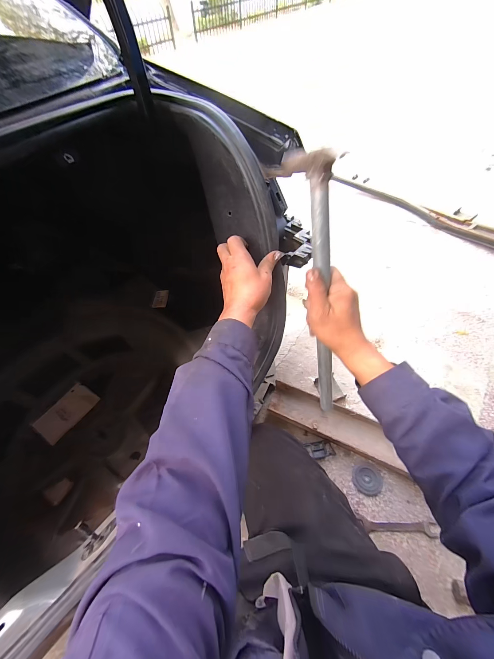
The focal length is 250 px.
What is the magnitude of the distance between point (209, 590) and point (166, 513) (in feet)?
0.198

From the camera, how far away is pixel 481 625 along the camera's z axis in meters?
0.191

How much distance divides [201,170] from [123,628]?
582mm

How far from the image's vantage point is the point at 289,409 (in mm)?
928

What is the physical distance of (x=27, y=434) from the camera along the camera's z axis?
929mm

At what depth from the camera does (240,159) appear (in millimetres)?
385

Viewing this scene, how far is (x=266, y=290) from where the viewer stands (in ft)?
1.368

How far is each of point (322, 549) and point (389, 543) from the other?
0.473m

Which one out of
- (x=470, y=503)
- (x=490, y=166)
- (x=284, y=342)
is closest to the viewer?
(x=470, y=503)

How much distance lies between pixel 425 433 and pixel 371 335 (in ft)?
2.927

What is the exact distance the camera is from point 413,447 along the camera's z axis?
32.4 centimetres

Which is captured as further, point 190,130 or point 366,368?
point 190,130

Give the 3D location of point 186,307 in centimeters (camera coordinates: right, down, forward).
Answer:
(-23.0, -8.4, 94.1)

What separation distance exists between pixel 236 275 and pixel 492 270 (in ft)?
5.111

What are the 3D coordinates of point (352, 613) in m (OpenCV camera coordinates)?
(0.107, 0.288, 0.253)

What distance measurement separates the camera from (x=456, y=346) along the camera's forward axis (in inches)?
41.11

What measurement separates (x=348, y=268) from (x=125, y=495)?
1.445m

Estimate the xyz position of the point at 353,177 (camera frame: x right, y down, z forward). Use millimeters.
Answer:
(792, -1132, 1864)

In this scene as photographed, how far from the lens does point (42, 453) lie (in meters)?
0.970

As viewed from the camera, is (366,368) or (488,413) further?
(488,413)

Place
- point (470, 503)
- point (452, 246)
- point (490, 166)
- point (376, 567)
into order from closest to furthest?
1. point (470, 503)
2. point (376, 567)
3. point (452, 246)
4. point (490, 166)

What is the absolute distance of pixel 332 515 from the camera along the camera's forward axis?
0.462 metres
